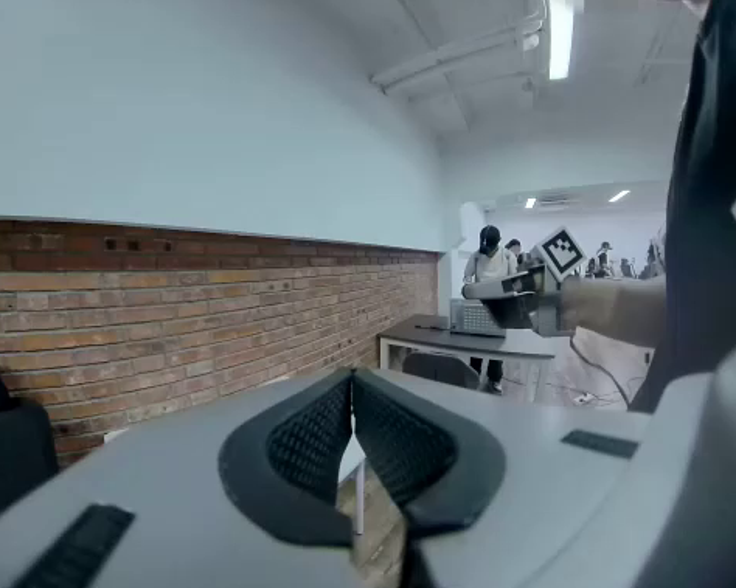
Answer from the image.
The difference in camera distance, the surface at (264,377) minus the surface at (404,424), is 0.95 m.
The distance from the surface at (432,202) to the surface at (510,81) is 1.55 m.
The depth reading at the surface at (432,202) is 2.54 m.
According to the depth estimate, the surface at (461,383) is 1.21 m from the camera.
